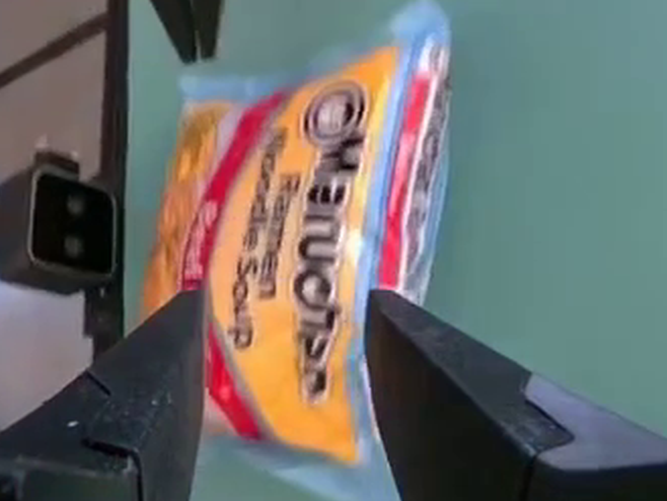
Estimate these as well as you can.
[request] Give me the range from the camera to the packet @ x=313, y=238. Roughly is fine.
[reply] Measured from the camera, the packet @ x=313, y=238 is 184 mm away.
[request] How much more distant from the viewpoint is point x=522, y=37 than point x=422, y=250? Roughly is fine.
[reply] The extra depth of point x=522, y=37 over point x=422, y=250 is 30 mm.
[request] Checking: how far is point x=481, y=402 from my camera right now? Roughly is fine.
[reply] Point x=481, y=402 is at a depth of 72 mm.
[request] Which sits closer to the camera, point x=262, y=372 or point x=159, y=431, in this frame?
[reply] Checking point x=262, y=372 against point x=159, y=431, the one with less depth is point x=159, y=431.
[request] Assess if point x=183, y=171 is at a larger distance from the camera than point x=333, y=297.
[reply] yes
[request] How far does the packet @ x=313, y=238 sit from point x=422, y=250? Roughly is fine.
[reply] The real-world distance between point x=422, y=250 and the packet @ x=313, y=238 is approximately 33 mm.
